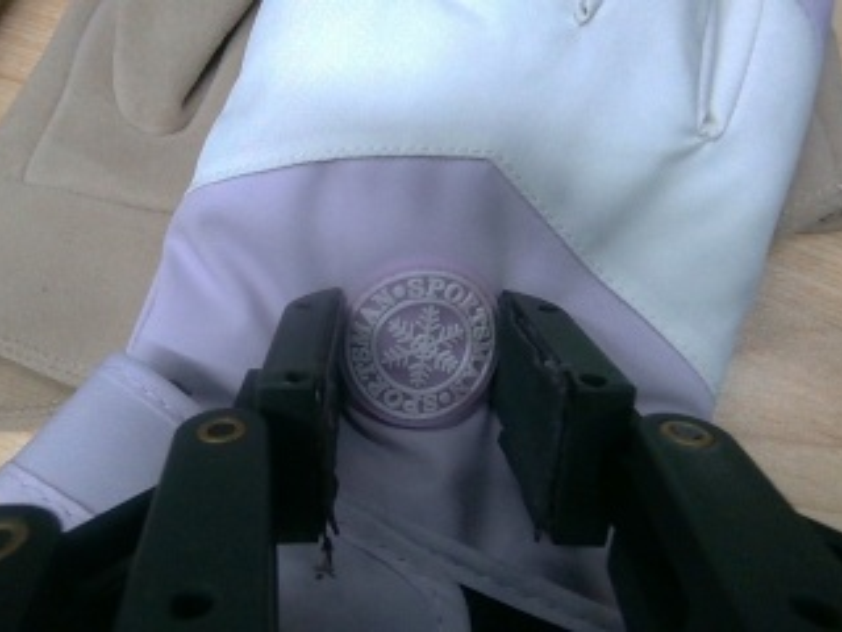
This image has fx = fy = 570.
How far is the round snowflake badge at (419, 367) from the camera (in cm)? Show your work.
Actual size ≈ 2.4 cm
Endpoints: (419, 272), (419, 427)
Size in pixels = 427 - 272 = 155 px
Depth = focal length × actual size / size in pixels = 570 × 2.4 / 155 = 8.8 cm
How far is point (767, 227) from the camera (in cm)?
10.8
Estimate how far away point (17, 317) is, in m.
0.123
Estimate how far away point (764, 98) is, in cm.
10.7
